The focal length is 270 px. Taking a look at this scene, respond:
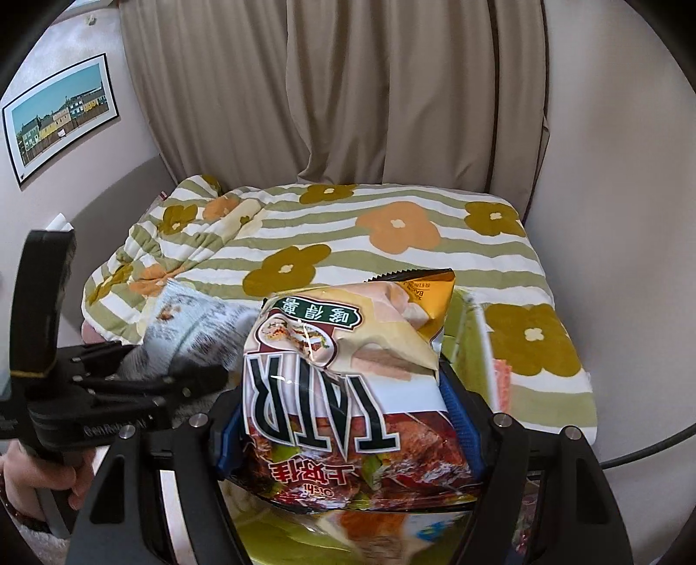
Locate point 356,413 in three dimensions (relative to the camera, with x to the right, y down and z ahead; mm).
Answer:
(2, 36, 77)

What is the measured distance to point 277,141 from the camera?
1216 mm

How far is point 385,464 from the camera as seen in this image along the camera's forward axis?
0.231ft

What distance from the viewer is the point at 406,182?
121.2 cm

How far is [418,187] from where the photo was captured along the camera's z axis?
1068 mm

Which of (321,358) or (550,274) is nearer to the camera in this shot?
(321,358)

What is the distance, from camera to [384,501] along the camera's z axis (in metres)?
0.066

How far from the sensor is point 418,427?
0.239ft

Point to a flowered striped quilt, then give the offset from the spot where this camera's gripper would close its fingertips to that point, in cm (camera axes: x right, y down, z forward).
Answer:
(348,226), offset (-0.4, -27.8, 77.1)

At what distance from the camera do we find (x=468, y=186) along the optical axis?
116.4 centimetres

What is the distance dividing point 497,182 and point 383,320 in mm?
1352

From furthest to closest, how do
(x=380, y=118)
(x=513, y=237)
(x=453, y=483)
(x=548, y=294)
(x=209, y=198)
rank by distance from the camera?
(x=209, y=198) > (x=380, y=118) > (x=513, y=237) > (x=548, y=294) > (x=453, y=483)

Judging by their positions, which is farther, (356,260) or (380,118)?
(380,118)

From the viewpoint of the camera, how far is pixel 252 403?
81 mm

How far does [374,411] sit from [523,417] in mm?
462

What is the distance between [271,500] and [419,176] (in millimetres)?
1330

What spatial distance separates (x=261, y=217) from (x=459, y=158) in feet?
3.168

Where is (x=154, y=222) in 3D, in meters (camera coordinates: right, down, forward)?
(-0.956, -0.363, 1.020)
